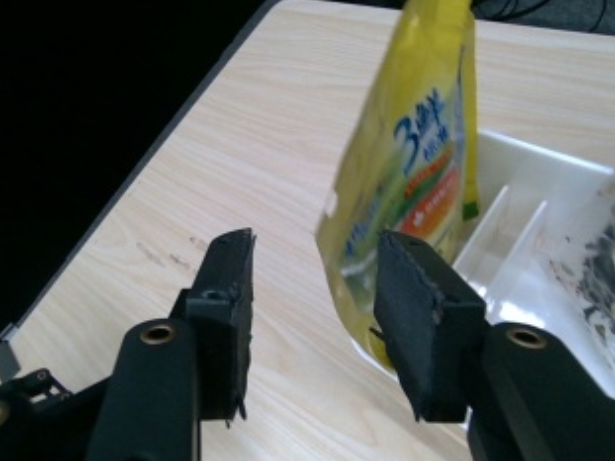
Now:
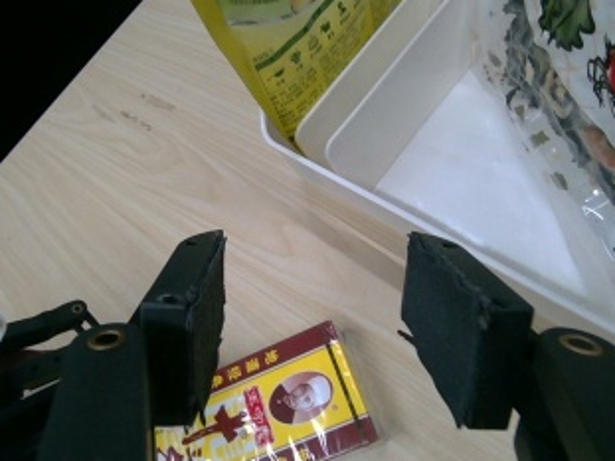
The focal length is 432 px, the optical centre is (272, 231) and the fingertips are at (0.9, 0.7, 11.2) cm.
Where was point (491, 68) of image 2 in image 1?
[561, 272]
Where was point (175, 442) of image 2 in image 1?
out of view
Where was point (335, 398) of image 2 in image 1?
out of view
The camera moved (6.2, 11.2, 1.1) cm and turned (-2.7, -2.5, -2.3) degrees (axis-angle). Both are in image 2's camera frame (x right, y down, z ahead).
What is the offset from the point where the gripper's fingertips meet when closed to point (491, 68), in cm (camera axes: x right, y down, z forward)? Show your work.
Match in image 1: (561, 272)
Lens distortion: small
With the camera's turn undone = (561, 272) rotated by (2.7, 2.5, 2.3) degrees = (586, 265)
Parallax in y = 265 − 68 = 197 px
Pixels from centre = 265 − 231 = 34 px
Depth = (focal length × move down − pixels from centre × move ahead) ÷ parallax = (432 × 11.2 − 34 × 1.1) ÷ 197 = (4838.4 − 37.4) ÷ 197 = 4801 ÷ 197 = 24.4 cm
Right of the camera ≈ 12.5 cm
Down from the camera ≈ -9.3 cm
From the fingertips = (right, down, depth) − fingertips = (12.5, -9.3, 24.4) − (0.9, 0.7, 11.2) = (11.6, -10.0, 13.2) cm
Between the fingers? no
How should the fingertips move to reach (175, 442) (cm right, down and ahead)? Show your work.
Match in image 1: out of view, so can't triangulate
Estimated depth ≈ 21.9 cm
Right of the camera = (x − centre x) × depth ÷ focal length = (175 − 272) × 21.9 ÷ 432 = -4.9 cm
Down from the camera = (y − centre y) × depth ÷ focal length = (442 − 231) × 21.9 ÷ 432 = 10.7 cm
From the fingertips = (right, down, depth) − fingertips = (-4.9, 10.7, 21.9) − (0.9, 0.7, 11.2) = (-5.8, 10.0, 10.7) cm
Between the fingers? no
